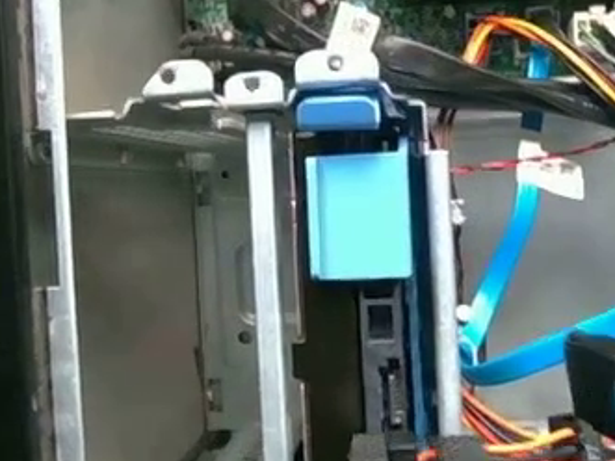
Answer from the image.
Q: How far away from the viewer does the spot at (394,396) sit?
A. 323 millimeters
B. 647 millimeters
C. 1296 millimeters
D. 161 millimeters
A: D
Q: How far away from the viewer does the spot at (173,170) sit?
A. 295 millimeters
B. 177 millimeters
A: A
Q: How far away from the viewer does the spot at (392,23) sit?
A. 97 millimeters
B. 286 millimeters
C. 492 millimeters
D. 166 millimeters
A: B
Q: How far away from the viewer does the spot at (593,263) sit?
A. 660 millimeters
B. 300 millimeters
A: B
